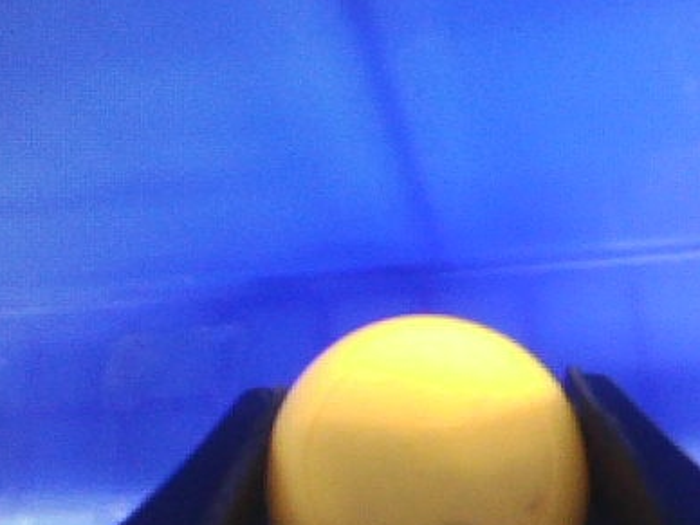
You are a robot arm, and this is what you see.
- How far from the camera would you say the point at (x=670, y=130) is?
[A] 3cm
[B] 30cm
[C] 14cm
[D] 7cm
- C
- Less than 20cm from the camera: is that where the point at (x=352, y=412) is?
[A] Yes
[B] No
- A
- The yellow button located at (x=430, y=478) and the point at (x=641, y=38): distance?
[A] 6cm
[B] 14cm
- A
